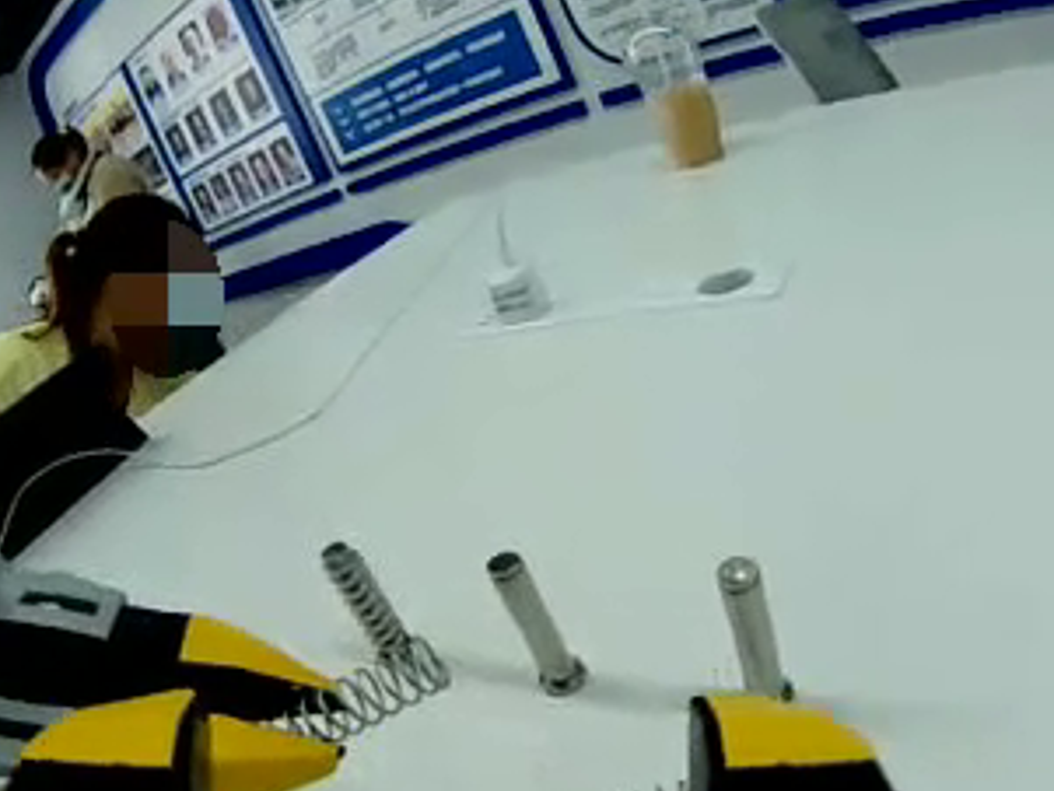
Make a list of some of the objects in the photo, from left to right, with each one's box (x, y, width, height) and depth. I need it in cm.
1. metal cylindrical pin: [487, 553, 101, 143]; 23.4 cm
2. plastic cup with drink: [627, 24, 98, 144]; 79.6 cm
3. metal cylindrical pin: [718, 556, 77, 144]; 17.1 cm

